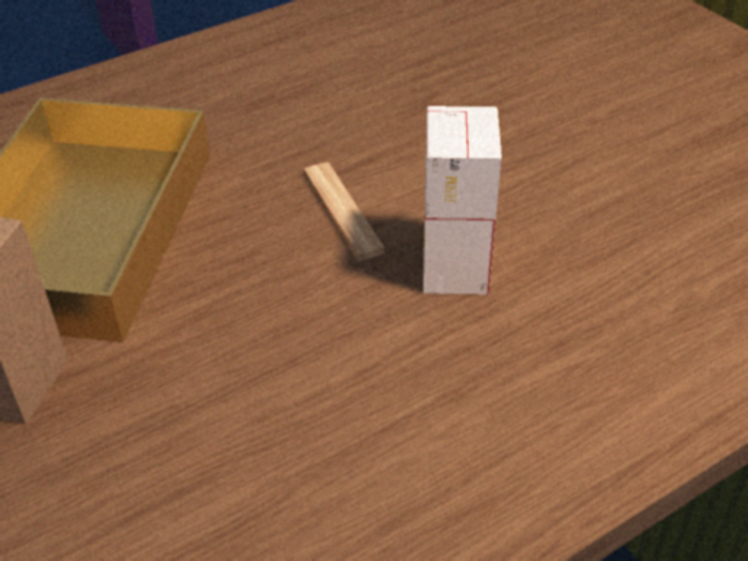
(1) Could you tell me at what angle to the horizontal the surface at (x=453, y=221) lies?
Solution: approx. 90 degrees
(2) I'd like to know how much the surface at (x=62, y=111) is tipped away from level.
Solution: approx. 90 degrees
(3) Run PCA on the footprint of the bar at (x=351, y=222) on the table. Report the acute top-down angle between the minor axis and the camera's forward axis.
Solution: approx. 67 degrees
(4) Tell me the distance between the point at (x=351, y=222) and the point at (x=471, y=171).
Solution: approx. 139 mm
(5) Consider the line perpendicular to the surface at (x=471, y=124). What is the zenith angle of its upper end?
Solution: approx. 0 degrees
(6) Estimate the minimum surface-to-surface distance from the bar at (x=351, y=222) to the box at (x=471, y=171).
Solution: approx. 27 mm
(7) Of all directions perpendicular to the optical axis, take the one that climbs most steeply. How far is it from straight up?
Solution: approx. 43 degrees
